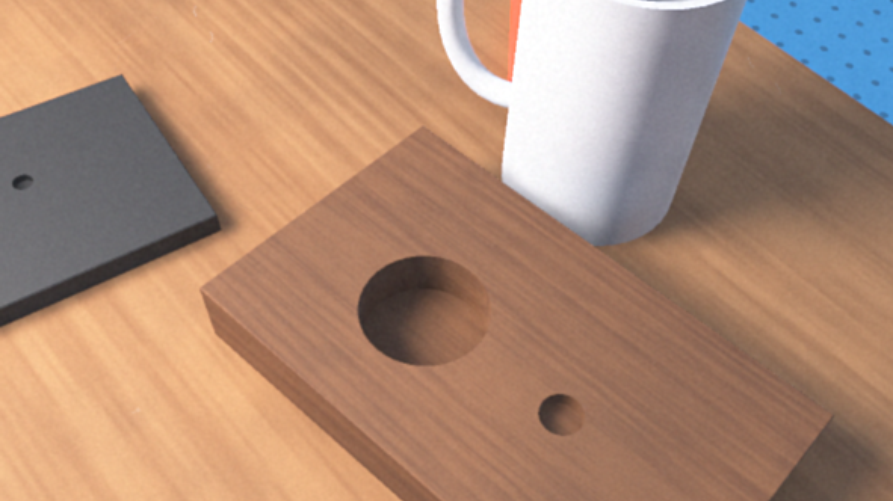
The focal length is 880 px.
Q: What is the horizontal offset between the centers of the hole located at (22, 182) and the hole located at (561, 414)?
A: 0.223 m
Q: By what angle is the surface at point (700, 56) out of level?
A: 90°
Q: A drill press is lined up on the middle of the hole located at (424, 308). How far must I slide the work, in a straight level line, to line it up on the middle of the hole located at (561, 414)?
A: 0.058 m
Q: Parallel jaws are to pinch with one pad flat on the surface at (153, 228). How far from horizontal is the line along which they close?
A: 90°
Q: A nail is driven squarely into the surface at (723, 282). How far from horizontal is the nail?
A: 90°
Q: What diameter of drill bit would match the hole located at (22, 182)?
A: 0.008 m
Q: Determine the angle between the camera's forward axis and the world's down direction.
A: 38°
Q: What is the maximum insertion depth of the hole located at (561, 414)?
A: 0.006 m
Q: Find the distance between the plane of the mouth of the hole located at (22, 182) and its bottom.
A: 0.003 m
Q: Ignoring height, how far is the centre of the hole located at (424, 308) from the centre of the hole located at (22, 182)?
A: 0.167 m
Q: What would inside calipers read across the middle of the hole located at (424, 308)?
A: 0.044 m
